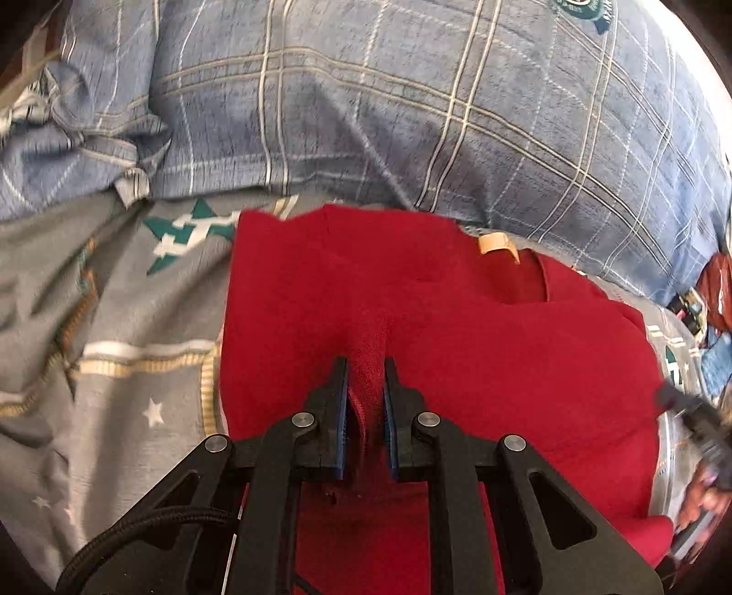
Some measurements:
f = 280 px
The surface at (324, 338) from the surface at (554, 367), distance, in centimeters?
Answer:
About 13.9 centimeters apart.
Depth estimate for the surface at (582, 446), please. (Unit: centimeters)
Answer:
About 11.5 centimeters from the camera.
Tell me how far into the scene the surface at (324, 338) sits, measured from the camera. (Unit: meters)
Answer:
About 0.119 meters from the camera.
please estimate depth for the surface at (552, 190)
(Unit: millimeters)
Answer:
Roughly 218 millimeters from the viewpoint.
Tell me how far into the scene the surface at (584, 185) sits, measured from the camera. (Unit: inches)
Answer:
Maybe 8.2 inches.
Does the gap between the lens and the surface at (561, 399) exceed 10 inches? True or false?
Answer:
false
